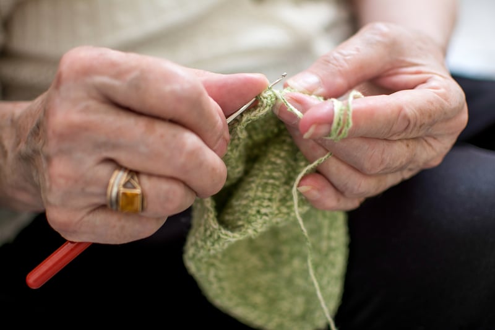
**Pick the nearer of the green knitted swatch at (265, 234) and the crochet hook at (80, 247). Reply in plain English.**
Out of the green knitted swatch at (265, 234) and the crochet hook at (80, 247), closest to the camera is the crochet hook.

**Camera distance of the gold ring at (124, 192), in metres? Roughly is fine. Reply in plain English.**
In camera coordinates, the gold ring at (124, 192) has a depth of 0.32 metres.

**Figure out whether point (127, 78) or point (255, 25) is nearer the camera. Reply in plain English.**
Between point (255, 25) and point (127, 78), the one closer to the camera is point (127, 78).

